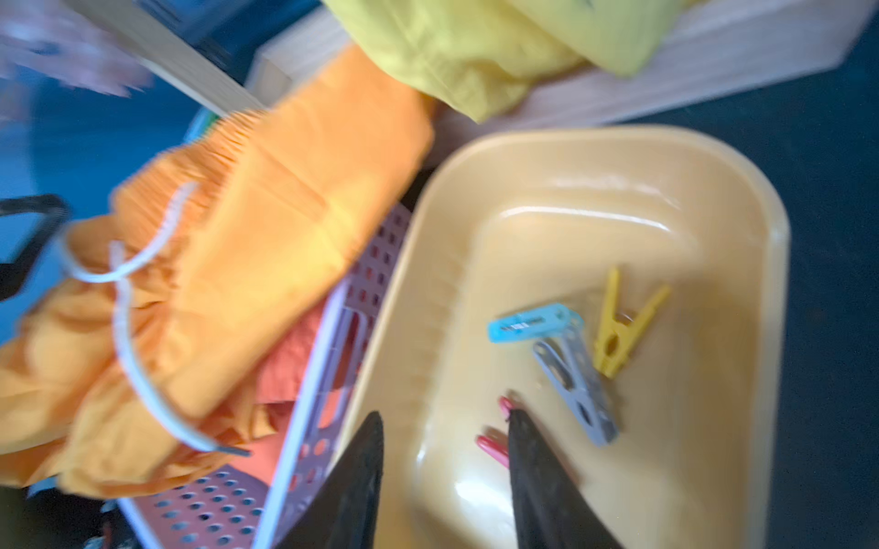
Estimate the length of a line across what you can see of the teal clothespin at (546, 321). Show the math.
Actual span ≈ 5.7 cm
Edge pixels: (487, 330), (579, 316)
Apparent span = √((579 − 487)² + (330 − 316)²) = 93 px
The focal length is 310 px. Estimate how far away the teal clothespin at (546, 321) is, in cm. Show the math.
Distance = focal length × actual span / apparent span = 310 × 5.7 / 93 = 19.0 cm
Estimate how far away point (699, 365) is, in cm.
15.1
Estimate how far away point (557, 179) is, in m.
0.194
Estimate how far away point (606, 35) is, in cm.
13.9
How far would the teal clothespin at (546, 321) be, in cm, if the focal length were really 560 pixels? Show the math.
Distance = focal length × actual span / apparent span = 560 × 5.7 / 93 = 34.3 cm
